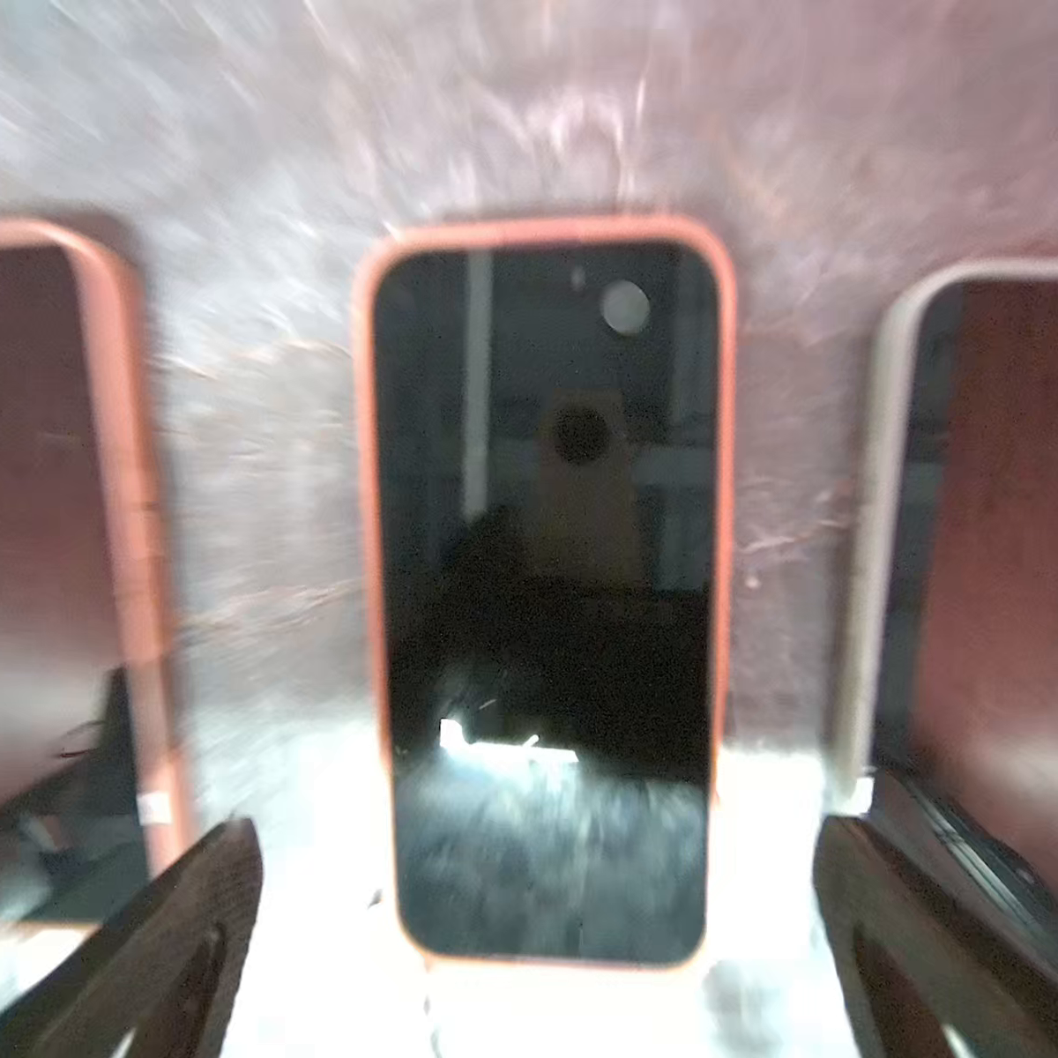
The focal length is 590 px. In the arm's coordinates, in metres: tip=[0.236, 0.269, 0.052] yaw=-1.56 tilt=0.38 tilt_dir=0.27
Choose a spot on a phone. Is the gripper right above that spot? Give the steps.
Phone: pixel (542, 336)
Where the gripper would land: (549, 746)
Error right in the image ≈ -0.002 m
Error up in the image ≈ 0.083 m
Image right, in the arm's axes = (cos(yaw), sin(yaw)) = (cos(-1.56), sin(-1.56)) = (0.011, -1.000)
Image up, in the arm's axes = (-sin(yaw), cos(yaw)) = (1.000, 0.011)
Move = error right × image right + error up × image up = -0.002 × (0.011, -1.000) + 0.083 × (1.000, 0.011) = (0.083, 0.003) m
New position = tip + move = (0.236, 0.269) + (0.083, 0.003) = (0.319, 0.272) m
Length of the move = √(0.083² + 0.003²) = 0.083 m
Lined up (within 0.02 m)? 0.083 ≥ 0.02, so no
